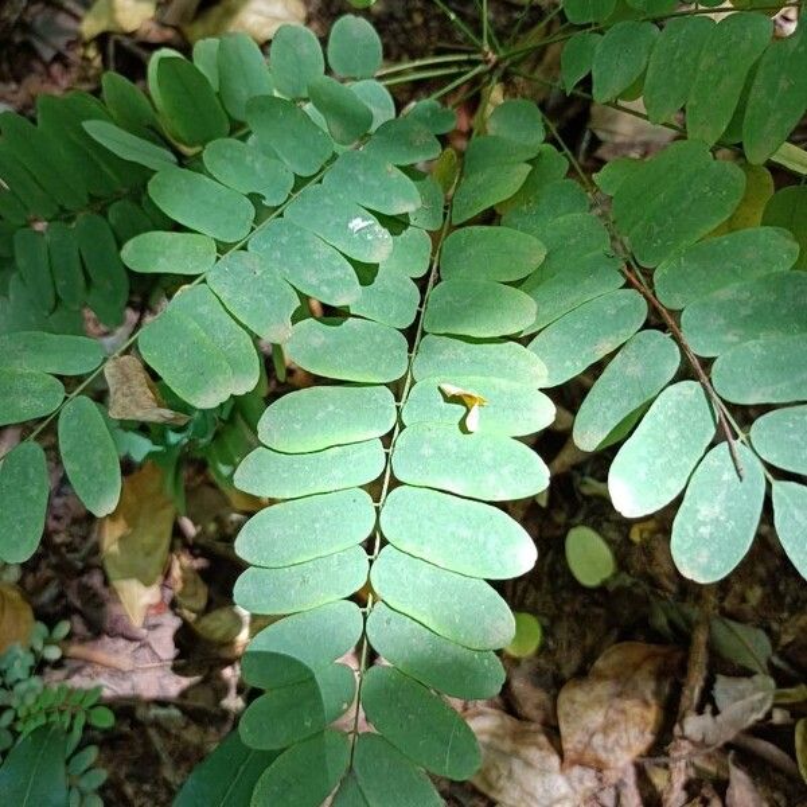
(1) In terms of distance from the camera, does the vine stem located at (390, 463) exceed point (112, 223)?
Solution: No.
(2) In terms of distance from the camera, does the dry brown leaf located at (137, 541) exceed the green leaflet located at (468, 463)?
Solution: Yes.
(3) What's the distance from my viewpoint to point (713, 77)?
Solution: 26.3 cm.
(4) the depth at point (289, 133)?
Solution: 27.6 cm.
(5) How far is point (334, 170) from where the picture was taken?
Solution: 27.4 cm.
